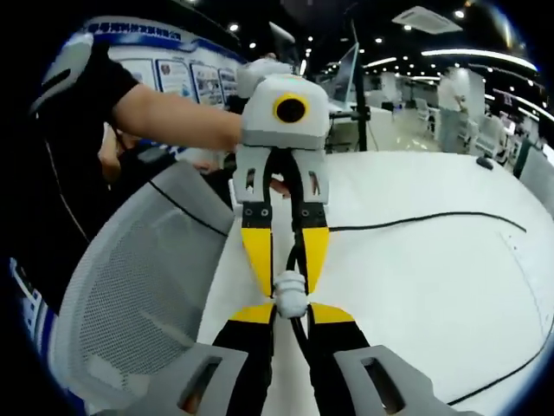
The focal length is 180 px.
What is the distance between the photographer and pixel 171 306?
0.204 metres

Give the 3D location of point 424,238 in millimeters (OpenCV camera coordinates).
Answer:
(232, 39, 235)

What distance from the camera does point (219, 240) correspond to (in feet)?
1.110

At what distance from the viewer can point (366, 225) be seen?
0.959 feet

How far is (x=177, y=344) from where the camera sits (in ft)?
0.573

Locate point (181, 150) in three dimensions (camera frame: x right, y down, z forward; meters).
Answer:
(-1.103, -0.699, 1.684)

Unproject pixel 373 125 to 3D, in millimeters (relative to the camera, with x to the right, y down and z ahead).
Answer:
(875, -869, 1476)

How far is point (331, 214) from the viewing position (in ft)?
1.098

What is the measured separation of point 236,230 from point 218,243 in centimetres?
4.3

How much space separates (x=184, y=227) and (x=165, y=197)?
64 mm

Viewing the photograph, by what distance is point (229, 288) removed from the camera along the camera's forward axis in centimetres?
24.3

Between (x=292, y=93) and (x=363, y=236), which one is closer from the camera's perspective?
(x=292, y=93)

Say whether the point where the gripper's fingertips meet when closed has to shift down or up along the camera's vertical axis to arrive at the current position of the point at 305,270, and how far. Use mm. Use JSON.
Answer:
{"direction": "up", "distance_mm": 22}

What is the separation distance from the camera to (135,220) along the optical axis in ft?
0.704

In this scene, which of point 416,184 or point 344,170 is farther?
point 344,170

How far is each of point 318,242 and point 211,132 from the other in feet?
0.744

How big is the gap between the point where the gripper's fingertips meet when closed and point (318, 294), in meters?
0.103

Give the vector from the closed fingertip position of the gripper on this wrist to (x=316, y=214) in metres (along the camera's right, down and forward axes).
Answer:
(0.022, -0.062, 0.019)

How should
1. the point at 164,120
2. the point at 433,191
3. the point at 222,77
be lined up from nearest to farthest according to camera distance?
the point at 164,120
the point at 433,191
the point at 222,77

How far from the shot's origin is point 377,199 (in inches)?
13.51

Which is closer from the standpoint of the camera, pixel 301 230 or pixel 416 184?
pixel 301 230

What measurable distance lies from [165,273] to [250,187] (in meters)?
0.197

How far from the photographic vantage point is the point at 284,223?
1.116ft

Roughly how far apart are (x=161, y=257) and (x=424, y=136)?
433.7 centimetres

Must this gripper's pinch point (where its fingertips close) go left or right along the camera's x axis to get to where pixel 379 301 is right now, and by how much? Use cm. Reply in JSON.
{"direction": "right", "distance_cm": 11.3}

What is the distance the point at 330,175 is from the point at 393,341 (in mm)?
405

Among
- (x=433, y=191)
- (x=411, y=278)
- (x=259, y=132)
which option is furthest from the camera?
(x=433, y=191)
